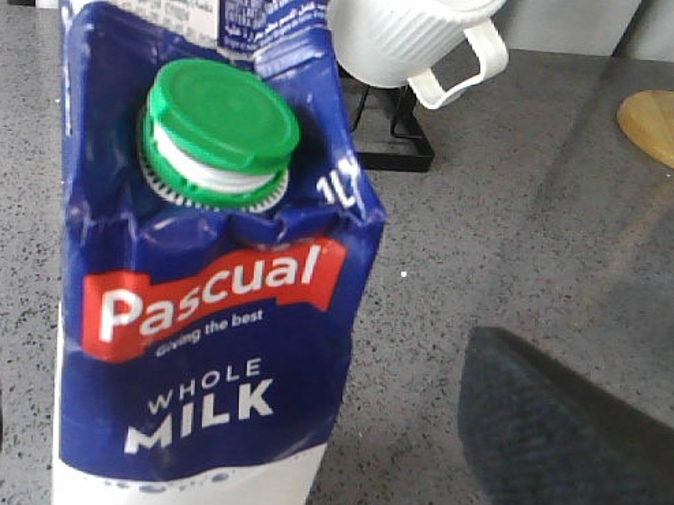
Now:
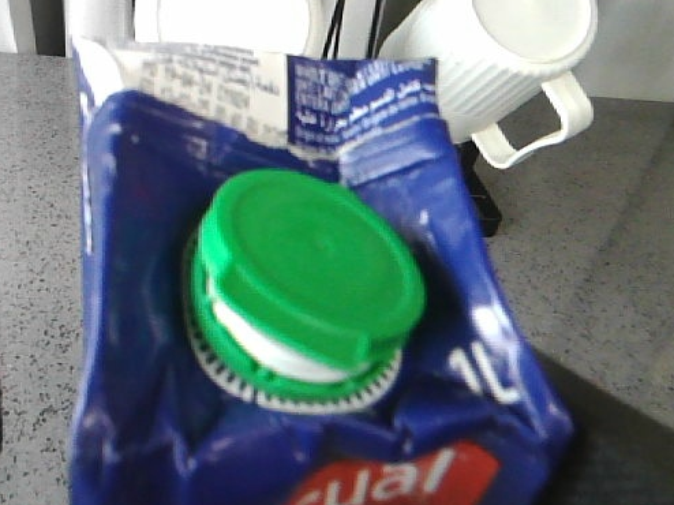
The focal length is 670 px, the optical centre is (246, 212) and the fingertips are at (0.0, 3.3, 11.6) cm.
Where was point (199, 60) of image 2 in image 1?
out of view
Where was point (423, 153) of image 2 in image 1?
[312, 53]
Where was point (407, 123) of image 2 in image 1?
[302, 31]
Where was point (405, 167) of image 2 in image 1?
[300, 63]
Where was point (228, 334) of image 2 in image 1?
[166, 161]
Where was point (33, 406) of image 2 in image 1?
[15, 308]
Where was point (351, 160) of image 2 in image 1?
[263, 60]
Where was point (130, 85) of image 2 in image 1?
out of view
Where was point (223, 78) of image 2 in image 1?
out of view
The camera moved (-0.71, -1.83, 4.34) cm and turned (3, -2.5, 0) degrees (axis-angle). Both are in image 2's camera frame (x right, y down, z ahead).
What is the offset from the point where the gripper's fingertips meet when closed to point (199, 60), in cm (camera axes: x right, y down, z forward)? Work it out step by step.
Same point in image 1: out of view, so can't triangulate
Depth ≈ 11.1 cm
Right of the camera = (x - centre x) * depth / focal length = (199 - 246) * 11.1 / 670 = -0.8 cm
Down from the camera = (y - centre y) * depth / focal length = (60 - 212) * 11.1 / 670 = -2.5 cm
From the fingertips = (right, down, depth) - fingertips = (-0.8, -2.5, 11.1) - (0.0, 3.3, 11.6) = (-0.8, -5.8, -0.5) cm
Between the fingers? no
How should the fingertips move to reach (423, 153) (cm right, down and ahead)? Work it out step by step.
Same point in image 1: (312, 53)
Lens distortion: small
With the camera's turn undone = (312, 53) rotated by (-3, 2.5, 0) degrees = (341, 89)
Disparity in x = 341 - 423 = -82 px
Pixels from centre = 341 - 246 = 95 px
Depth = (focal length * move right - pixels from centre * move ahead) / disparity = (670 * (-0.71) - 95 * 4.34) / (-82) = (-475.7 - 412.3) / (-82) = -888 / (-82) = 10.8 cm
Right of the camera = (x - centre x) * depth / focal length = (423 - 246) * 10.8 / 670 = 2.9 cm
Down from the camera = (y - centre y) * depth / focal length = (153 - 212) * 10.8 / 670 = -1.0 cm
From the fingertips = (right, down, depth) - fingertips = (2.9, -1.0, 10.8) - (0.0, 3.3, 11.6) = (2.9, -4.3, -0.8) cm
Between the fingers? no
